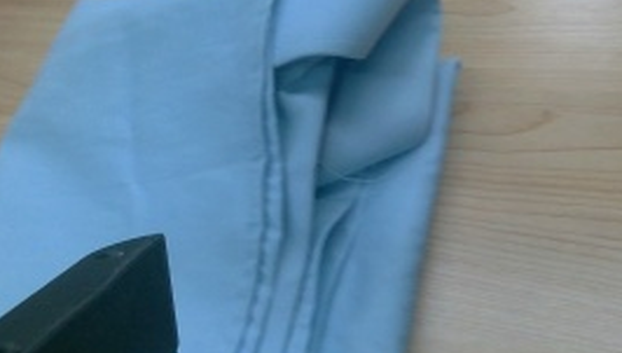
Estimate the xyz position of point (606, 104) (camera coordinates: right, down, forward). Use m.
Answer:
(0.120, -0.030, 0.195)

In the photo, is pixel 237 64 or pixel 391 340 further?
pixel 237 64

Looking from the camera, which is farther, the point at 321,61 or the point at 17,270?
the point at 17,270

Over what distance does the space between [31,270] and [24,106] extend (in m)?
0.07

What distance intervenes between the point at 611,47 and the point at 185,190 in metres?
0.18

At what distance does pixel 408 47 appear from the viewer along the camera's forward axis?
19.3 centimetres

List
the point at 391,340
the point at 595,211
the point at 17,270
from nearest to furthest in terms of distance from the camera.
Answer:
1. the point at 391,340
2. the point at 595,211
3. the point at 17,270

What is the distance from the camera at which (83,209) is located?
20.8 cm

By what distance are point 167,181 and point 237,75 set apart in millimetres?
47

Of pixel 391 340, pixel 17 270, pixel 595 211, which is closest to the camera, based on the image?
pixel 391 340

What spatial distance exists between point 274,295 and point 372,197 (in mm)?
51

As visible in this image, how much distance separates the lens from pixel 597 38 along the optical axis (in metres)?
0.21

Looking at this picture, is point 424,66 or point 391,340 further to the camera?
point 424,66

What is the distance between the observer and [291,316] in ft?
0.54

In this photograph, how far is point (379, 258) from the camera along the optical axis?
0.557 feet

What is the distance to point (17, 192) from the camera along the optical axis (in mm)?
219

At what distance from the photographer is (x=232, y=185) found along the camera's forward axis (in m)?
0.18

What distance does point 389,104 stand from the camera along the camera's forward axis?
0.19m

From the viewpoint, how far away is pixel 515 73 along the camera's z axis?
0.21m

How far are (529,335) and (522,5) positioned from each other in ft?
0.50

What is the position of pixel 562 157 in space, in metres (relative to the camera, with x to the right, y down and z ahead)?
(0.098, -0.008, 0.189)

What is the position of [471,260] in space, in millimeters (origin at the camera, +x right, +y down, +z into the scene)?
(59, 31, 178)
